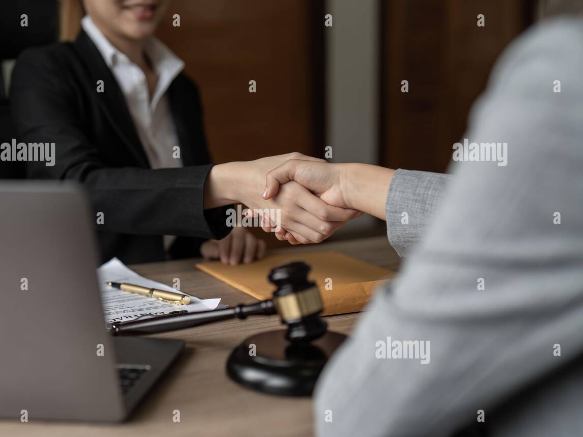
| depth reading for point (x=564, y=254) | 0.95 m |
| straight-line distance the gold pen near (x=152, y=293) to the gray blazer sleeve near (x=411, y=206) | 0.39 m |
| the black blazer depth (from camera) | 2.12 m |
